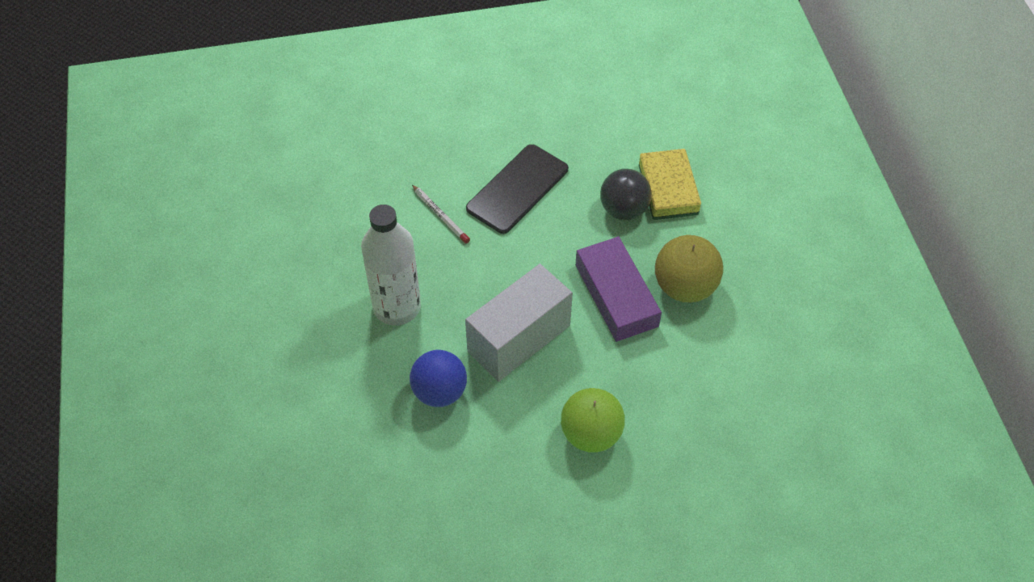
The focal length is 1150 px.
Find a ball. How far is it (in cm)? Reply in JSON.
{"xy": [438, 378], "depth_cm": 130.8}
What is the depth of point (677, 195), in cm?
150.3
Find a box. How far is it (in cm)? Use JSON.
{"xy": [618, 288], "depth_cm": 141.0}
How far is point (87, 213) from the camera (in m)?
1.517
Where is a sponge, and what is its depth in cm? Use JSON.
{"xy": [670, 183], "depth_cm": 151.4}
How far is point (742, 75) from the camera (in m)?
1.657
